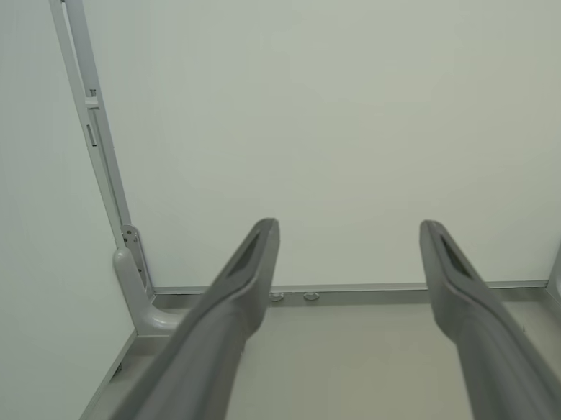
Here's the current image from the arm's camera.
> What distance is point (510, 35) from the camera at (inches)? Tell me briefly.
Point (510, 35) lies at roughly 20.9 inches from the camera.
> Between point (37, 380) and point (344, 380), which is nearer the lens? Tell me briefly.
Comparing point (344, 380) and point (37, 380), the smaller distance from the camera belongs to point (37, 380).
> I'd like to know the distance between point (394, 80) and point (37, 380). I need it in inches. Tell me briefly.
The estimated distance from point (37, 380) to point (394, 80) is 25.9 inches.
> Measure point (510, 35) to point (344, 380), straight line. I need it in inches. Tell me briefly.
As the crow flies, point (510, 35) to point (344, 380) is 26.4 inches.
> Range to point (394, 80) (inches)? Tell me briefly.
Point (394, 80) has a depth from the camera of 22.9 inches.
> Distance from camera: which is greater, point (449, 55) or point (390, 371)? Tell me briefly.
Checking point (449, 55) against point (390, 371), the farther from the camera turns out to be point (390, 371).
